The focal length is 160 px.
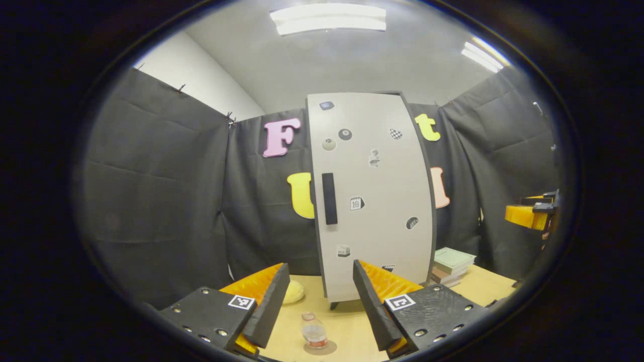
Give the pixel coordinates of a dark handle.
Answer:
[329, 198]

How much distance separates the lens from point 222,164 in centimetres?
107.5

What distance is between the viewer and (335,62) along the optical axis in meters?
1.57

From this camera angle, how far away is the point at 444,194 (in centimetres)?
84.3

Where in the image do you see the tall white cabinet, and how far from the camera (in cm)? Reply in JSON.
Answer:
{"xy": [372, 195], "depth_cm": 44.5}

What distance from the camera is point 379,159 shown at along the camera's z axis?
456 millimetres

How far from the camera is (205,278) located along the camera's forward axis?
62.6cm

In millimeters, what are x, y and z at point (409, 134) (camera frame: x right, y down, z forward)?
(294, -183, 461)

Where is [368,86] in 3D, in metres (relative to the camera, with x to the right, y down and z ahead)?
(0.738, -1.731, 2.029)

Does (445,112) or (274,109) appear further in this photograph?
(274,109)

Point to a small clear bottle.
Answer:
(314, 333)

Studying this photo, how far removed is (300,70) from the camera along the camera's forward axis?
1723mm

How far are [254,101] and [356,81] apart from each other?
1.76 metres

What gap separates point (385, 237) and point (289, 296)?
0.52 m

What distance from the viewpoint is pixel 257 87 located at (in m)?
1.99

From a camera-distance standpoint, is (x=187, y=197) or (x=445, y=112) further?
(x=445, y=112)

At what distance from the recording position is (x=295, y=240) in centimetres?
92.7

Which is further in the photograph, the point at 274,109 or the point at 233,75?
the point at 274,109

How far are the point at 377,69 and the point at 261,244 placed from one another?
104.39 inches

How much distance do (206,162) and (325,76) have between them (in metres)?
2.05
